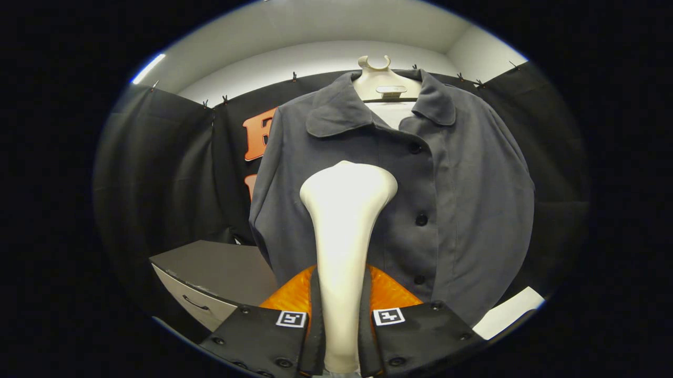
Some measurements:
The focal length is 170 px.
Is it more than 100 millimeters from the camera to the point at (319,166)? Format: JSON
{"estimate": true}
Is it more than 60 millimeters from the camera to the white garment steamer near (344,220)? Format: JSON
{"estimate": true}
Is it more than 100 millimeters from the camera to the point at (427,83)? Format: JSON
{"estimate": true}
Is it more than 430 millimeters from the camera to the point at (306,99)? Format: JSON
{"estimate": false}
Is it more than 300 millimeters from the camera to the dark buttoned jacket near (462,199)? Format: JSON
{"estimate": false}
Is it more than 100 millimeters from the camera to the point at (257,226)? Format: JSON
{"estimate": true}
